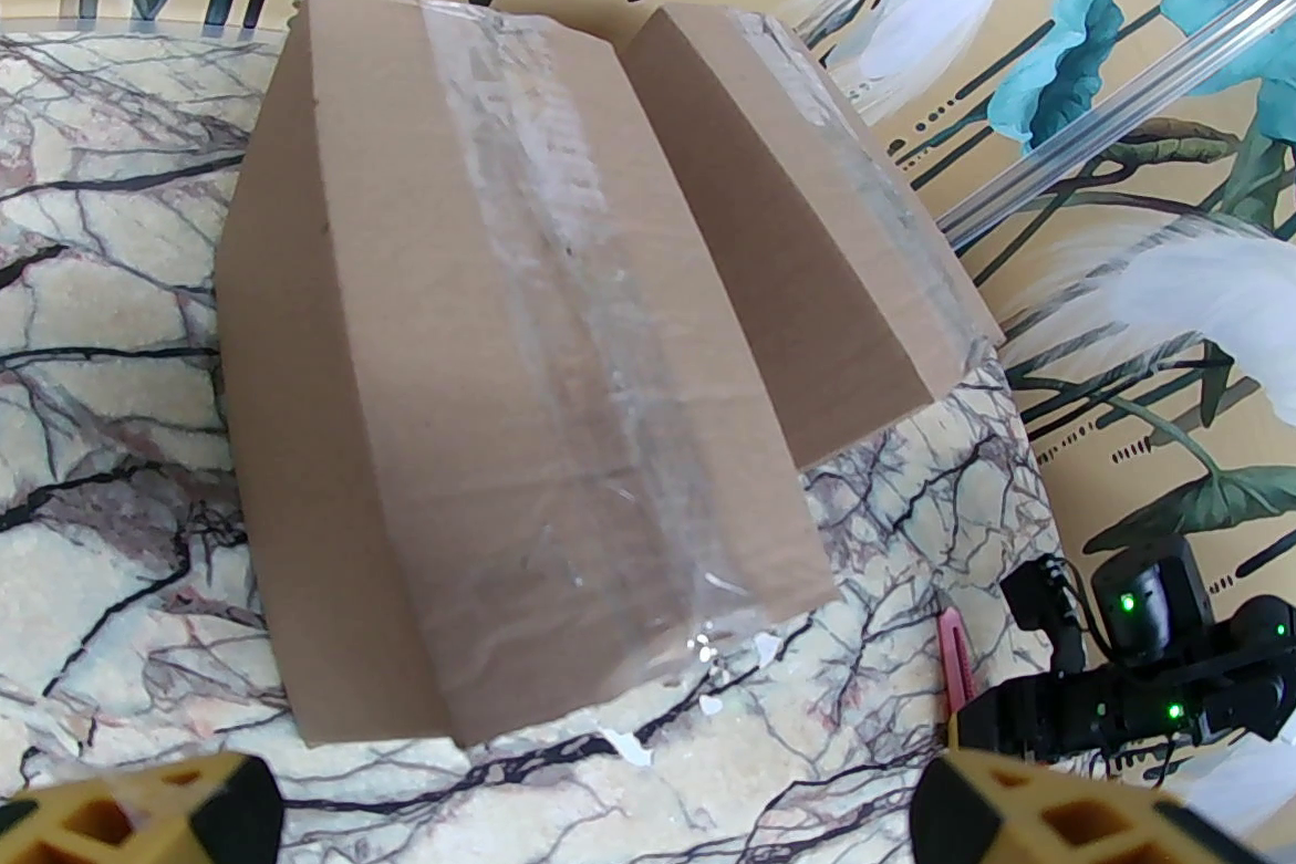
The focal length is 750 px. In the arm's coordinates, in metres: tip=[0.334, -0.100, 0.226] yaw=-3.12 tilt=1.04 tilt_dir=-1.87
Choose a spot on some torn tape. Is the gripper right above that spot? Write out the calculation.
Torn tape: pixel (584, 386)
Where the gripper would land: (307, 778)
Error right in the picture ≈ 0.033 m
Error up in the picture ≈ 0.098 m
Picture right, in the arm's axes = (cos(yaw), sin(yaw)) = (cos(-3.12), sin(-3.12)) = (-1.000, -0.022)
Picture up, in the arm's axes = (-sin(yaw), cos(yaw)) = (0.022, -1.000)
Move = error right × picture right + error up × picture up = 0.033 × (-1.000, -0.022) + 0.098 × (0.022, -1.000) = (-0.031, -0.099) m
Goal = tip + move = (0.334, -0.100) + (-0.031, -0.099) = (0.303, -0.199) m
Length of the move = √((-0.031)² + (-0.099)²) = 0.104 m
Lined up (within 0.02 m)? 0.104 ≥ 0.02, so no
